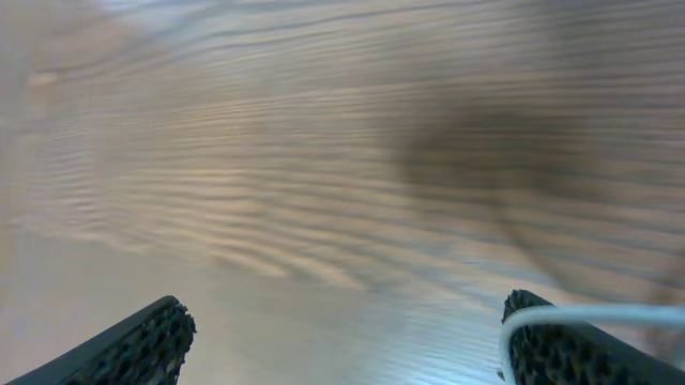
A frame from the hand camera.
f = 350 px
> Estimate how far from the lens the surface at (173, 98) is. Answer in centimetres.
34.3 cm
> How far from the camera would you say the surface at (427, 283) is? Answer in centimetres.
20.6 cm
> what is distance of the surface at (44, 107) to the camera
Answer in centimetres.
46.8 cm
